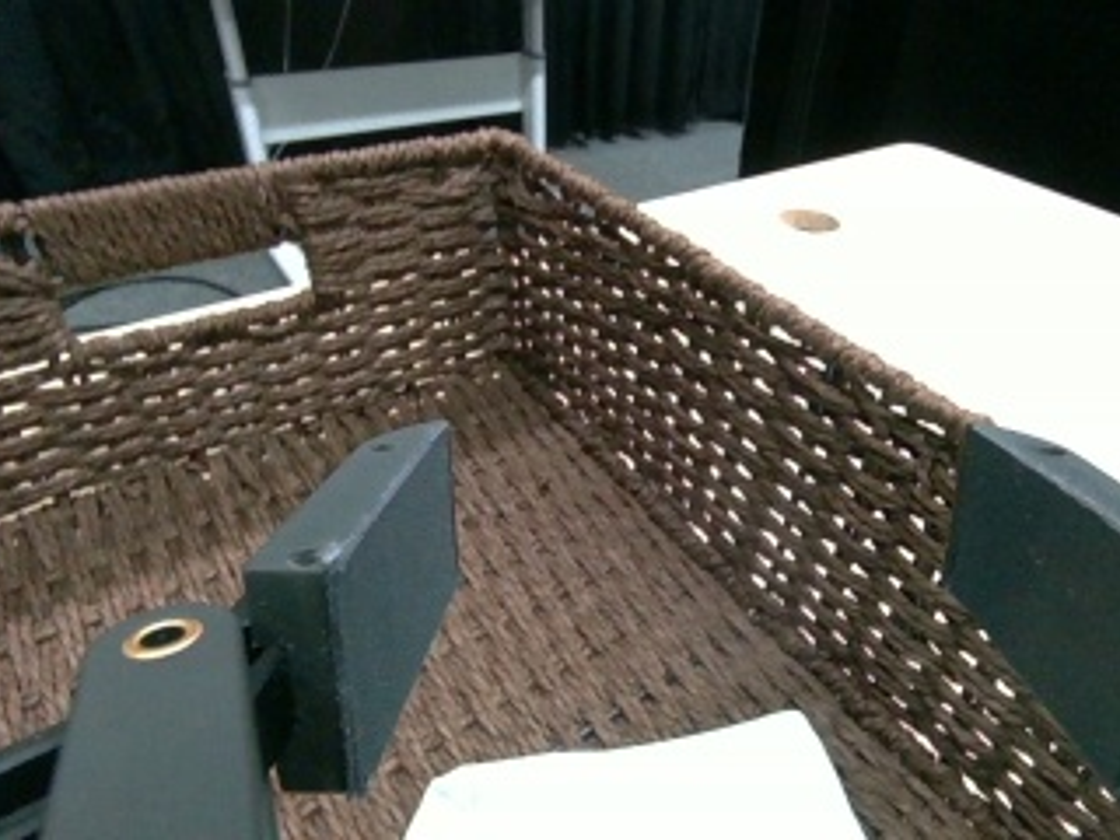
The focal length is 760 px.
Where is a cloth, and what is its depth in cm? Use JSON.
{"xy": [631, 796], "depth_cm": 21.1}
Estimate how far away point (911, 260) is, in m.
0.54
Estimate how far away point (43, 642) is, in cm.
24.6
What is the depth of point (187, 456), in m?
0.31
